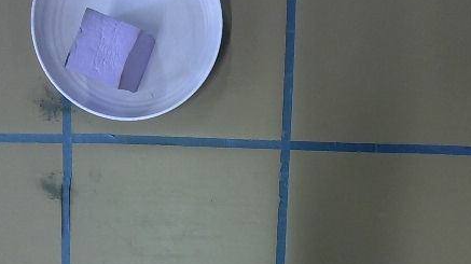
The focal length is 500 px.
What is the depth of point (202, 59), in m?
0.529
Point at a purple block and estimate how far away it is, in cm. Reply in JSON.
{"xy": [111, 51], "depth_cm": 47.8}
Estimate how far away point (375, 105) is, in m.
0.538
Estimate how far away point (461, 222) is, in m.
0.545
